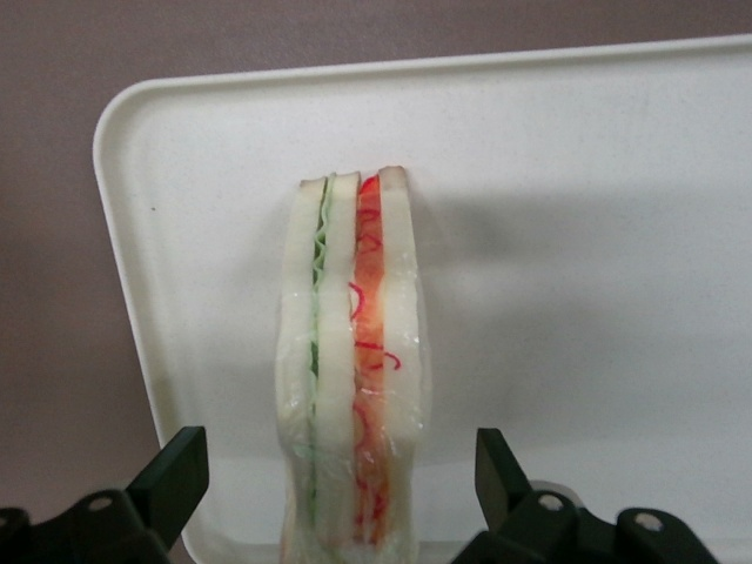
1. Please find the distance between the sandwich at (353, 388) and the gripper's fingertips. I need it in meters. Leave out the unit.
0.038
